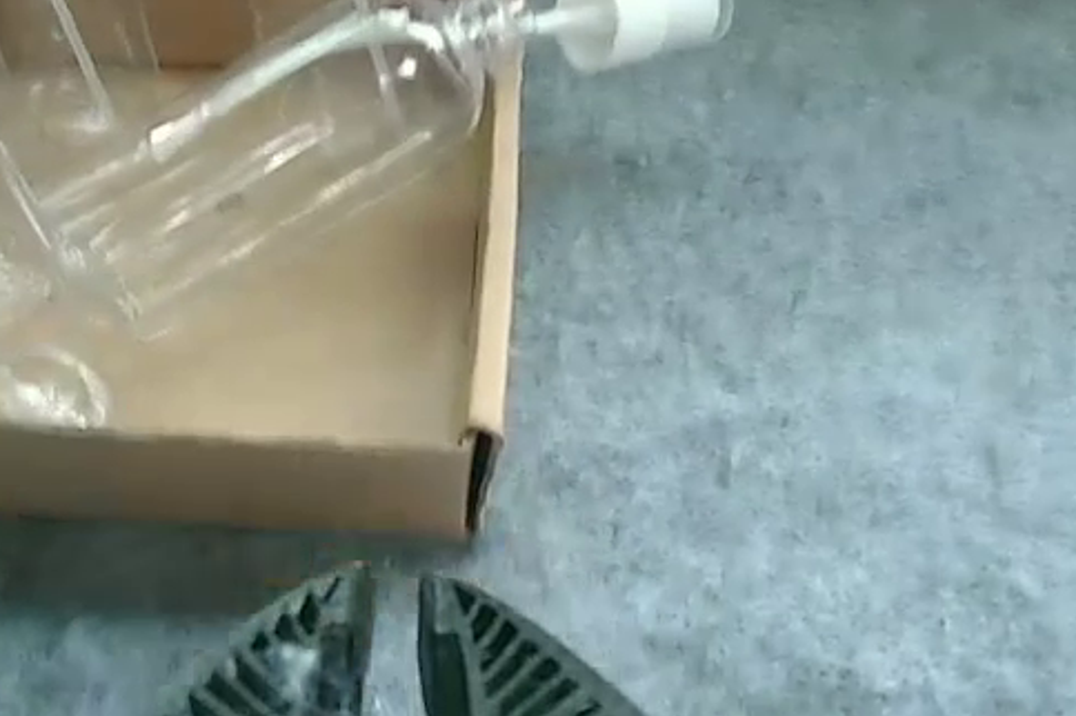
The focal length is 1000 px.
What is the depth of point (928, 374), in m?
0.23
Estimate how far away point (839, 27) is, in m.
0.31
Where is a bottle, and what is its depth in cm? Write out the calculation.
Location: (261, 161)
Edges: (331, 8), (420, 172)
Size in pixels = sqrt((420 - 331)**2 + (172 - 8)**2) = 187 px
Physical size ~ 5.0 cm
Depth = focal length * physical size / size in pixels = 1000 * 5.0 / 187 = 26.7 cm
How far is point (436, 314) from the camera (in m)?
0.23
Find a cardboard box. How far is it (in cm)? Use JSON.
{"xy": [341, 405], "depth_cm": 21.7}
